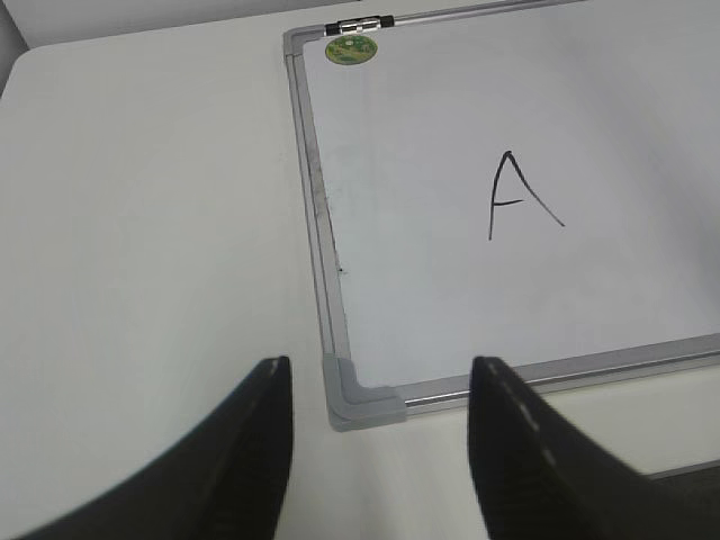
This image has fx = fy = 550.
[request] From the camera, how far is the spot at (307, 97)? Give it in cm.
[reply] 54.9 cm.
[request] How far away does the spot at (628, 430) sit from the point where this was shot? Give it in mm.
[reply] 330 mm.
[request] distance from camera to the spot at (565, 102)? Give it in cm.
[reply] 51.6 cm.
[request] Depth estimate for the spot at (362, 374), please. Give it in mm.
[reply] 359 mm.
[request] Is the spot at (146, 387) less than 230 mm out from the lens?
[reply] No.
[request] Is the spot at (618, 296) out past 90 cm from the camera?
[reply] No.
